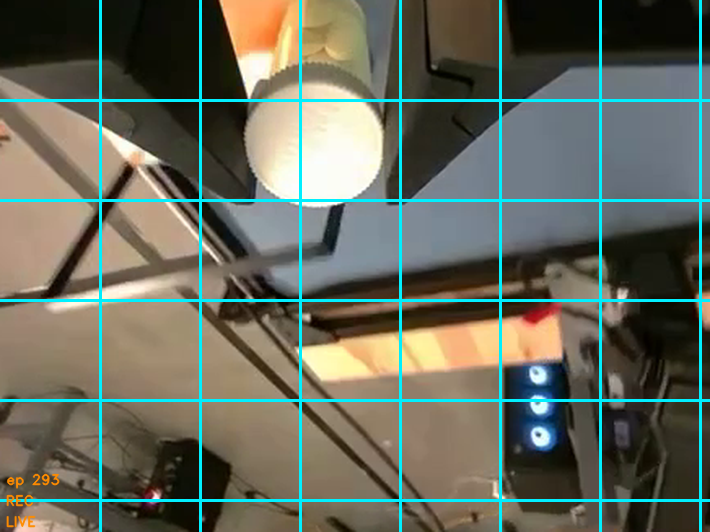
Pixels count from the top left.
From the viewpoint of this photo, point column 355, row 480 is 3.5 meters away.
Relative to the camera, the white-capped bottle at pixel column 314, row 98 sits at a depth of 0.1 meters.
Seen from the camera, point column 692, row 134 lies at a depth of 0.4 meters.
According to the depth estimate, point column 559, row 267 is 0.5 meters from the camera.
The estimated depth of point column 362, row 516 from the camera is 4.1 meters.
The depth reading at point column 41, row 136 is 1.6 meters.
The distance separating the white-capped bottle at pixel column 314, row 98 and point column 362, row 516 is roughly 4.4 meters.
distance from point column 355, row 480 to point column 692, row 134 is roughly 3.5 meters
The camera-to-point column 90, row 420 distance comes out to 3.3 meters.
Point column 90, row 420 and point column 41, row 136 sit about 2.3 meters from each other.
